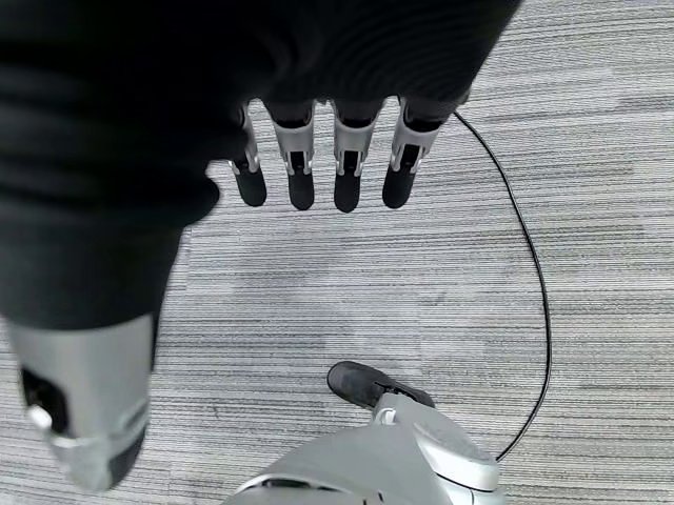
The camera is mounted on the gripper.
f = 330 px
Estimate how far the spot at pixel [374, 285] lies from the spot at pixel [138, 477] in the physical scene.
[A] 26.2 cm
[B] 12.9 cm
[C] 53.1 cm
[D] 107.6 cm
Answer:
C
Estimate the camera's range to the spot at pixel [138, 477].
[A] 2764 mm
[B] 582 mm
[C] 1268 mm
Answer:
B
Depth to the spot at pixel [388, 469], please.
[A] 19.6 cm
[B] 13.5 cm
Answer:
A
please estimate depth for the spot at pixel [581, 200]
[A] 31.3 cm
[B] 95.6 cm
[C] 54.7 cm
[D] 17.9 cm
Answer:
C
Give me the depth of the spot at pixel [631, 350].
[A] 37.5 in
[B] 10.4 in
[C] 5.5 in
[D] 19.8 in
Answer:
D
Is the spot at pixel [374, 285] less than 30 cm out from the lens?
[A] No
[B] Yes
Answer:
A
